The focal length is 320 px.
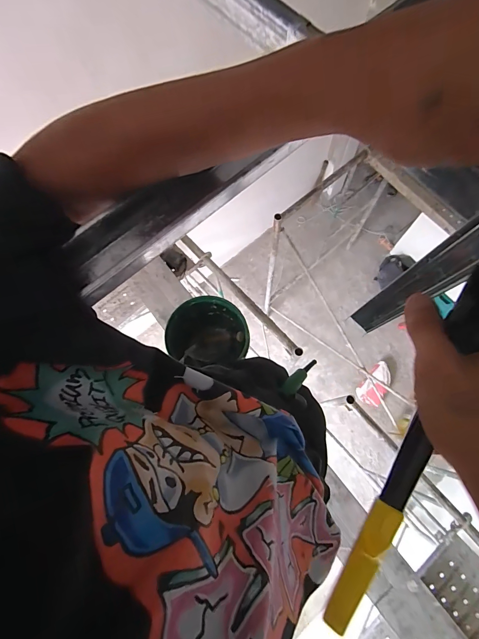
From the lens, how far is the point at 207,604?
185 mm

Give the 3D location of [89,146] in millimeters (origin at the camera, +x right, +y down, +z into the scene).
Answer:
(-104, -120, 235)

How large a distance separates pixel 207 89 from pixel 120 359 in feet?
0.652

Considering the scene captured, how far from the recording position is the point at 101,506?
0.589 ft

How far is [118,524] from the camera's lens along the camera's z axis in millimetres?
181

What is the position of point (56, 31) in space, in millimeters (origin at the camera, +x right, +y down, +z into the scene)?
(-277, -436, 528)

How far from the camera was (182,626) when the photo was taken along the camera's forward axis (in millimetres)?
162

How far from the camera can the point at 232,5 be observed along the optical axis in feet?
0.944

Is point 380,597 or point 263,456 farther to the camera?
point 380,597

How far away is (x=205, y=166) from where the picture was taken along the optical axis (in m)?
0.229

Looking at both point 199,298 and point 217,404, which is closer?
point 217,404

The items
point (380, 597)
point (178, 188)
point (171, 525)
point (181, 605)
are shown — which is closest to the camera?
point (181, 605)

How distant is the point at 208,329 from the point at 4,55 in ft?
3.263

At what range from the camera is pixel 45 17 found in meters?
0.499

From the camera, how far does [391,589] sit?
1.153m

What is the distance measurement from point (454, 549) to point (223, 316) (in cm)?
132.2

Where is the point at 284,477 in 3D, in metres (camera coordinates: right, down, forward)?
(0.056, 0.199, 0.384)

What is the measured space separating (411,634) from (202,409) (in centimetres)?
144.3

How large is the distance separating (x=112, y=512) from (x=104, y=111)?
0.850 feet

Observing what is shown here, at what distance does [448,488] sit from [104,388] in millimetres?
2676

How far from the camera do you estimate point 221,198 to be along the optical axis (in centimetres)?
26.4

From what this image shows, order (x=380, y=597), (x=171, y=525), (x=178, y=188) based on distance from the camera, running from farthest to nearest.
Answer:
(x=380, y=597) → (x=178, y=188) → (x=171, y=525)
